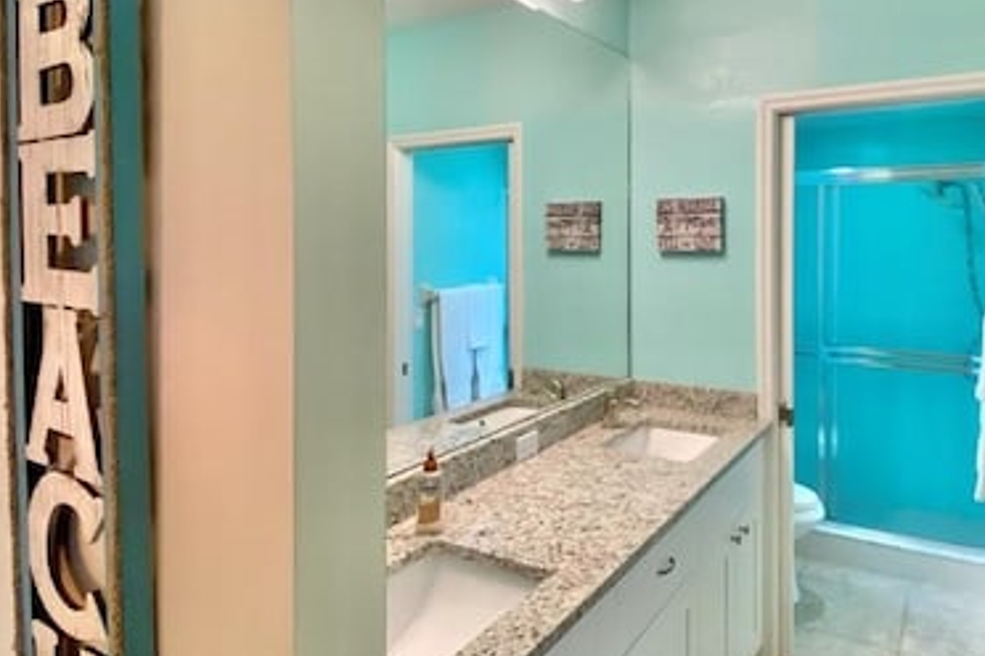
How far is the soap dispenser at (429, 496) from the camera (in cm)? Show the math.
Edge pixels: (432, 447), (427, 534)
True size ≈ 19.8 cm
Size in pixels = sqrt((432 - 427)^2 + (534 - 447)^2) = 87 px
Focal length ≈ 700 px
Depth = focal length * true size / size in pixels = 700 * 19.8 / 87 = 159.3 cm
